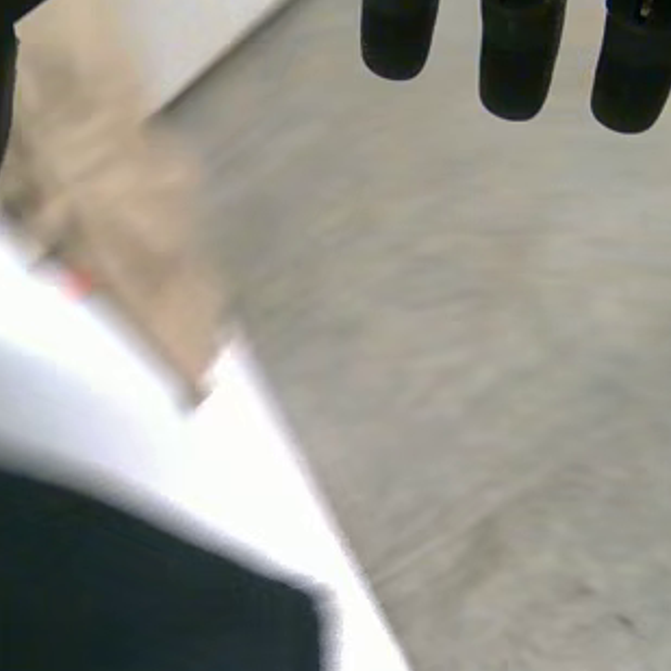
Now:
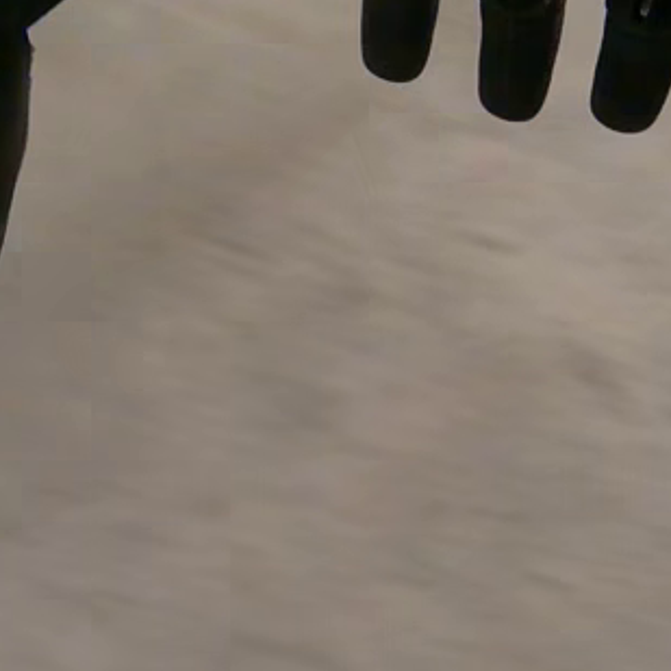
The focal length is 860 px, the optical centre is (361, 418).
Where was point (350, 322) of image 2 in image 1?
out of view
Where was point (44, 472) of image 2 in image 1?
[670, 578]
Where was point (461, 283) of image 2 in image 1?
out of view
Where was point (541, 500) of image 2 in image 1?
out of view
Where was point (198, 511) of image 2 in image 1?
out of view
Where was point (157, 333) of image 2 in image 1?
out of view
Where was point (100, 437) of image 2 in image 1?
out of view
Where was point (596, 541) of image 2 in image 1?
out of view
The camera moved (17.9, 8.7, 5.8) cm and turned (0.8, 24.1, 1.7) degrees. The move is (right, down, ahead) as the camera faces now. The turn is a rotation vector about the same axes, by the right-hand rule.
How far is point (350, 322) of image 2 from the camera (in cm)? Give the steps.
Match in image 1: out of view, so can't triangulate
Depth ≈ 62.6 cm
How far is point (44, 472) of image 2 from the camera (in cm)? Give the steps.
Match in image 1: (670, 578)
Lens distortion: small
Corrected for the turn = (670, 578) rotated by (-0.8, -24.1, -1.7) degrees = (301, 578)
Disparity in x = 301 - 44 = 257 px
Pixels from centre = 301 - 361 = -60 px
Depth = (focal length × move right - pixels from centre × move ahead) / disparity = (860 × 17.9 - (-60) × 5.8) / 257 = (15394 - (-348)) / 257 = 15742 / 257 = 61.3 cm
